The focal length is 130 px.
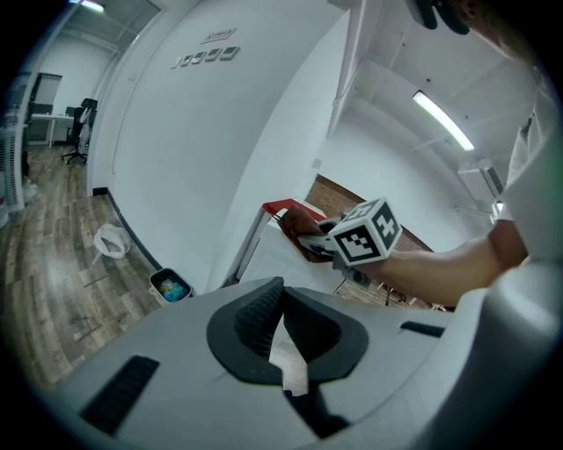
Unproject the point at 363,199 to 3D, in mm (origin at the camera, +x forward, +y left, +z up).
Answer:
(2545, -1718, 467)

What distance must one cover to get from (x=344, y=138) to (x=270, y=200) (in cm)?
241.9

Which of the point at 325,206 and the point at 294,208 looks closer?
the point at 294,208

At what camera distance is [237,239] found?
2.515 feet

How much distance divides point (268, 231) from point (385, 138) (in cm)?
333.6

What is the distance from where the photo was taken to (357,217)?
162mm

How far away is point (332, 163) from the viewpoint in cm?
247.0

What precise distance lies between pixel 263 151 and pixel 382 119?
309.8cm

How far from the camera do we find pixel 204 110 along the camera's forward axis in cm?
43.8

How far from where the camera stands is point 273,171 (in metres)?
0.736

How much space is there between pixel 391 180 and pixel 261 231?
2.915 meters

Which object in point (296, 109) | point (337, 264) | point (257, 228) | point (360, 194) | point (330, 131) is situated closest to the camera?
point (337, 264)

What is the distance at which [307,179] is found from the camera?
2.600 m

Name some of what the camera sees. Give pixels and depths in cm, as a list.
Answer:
- dispenser (277, 250): 35.5 cm

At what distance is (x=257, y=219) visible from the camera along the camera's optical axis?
923mm

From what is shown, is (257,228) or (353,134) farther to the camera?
(353,134)

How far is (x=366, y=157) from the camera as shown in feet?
7.518

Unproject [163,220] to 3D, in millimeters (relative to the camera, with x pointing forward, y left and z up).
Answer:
(612, 685, 10)
